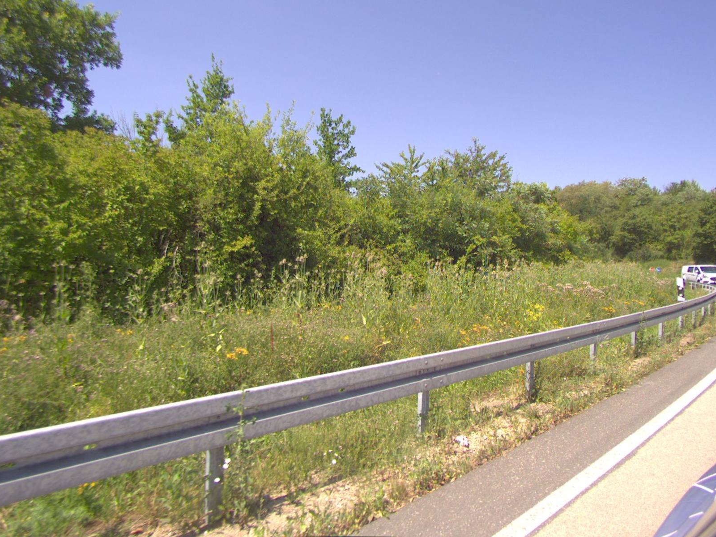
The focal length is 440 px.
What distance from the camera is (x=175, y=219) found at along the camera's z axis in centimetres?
1273

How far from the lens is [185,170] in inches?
468

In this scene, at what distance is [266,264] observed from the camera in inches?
499

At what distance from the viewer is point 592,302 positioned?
1109 cm

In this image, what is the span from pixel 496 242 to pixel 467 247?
2333 millimetres

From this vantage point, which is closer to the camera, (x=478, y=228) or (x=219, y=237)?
(x=219, y=237)

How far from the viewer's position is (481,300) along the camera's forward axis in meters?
10.8

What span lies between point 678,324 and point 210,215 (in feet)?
37.3

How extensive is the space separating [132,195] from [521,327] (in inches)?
382

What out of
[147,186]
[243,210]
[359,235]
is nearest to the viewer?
[147,186]

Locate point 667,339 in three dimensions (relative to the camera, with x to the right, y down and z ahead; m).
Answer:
(6.47, 1.43, 9.43)

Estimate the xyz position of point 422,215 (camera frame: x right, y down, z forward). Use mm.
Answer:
(2435, -1926, 16813)

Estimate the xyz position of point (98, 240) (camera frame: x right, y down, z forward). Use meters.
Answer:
(-6.27, -0.66, 10.63)

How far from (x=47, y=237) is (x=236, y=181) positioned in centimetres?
428

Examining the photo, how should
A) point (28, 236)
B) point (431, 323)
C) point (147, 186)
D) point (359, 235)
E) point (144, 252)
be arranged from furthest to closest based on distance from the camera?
point (359, 235), point (144, 252), point (147, 186), point (28, 236), point (431, 323)

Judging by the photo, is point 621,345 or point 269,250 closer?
point 621,345

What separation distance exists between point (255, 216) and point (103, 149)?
3897mm

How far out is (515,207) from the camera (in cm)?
2181

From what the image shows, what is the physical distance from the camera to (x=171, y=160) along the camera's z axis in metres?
10.9

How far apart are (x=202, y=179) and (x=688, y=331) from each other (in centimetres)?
1283

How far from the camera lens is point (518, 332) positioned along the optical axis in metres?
8.60

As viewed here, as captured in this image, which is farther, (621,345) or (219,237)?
(219,237)

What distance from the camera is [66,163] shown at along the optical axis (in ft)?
30.1
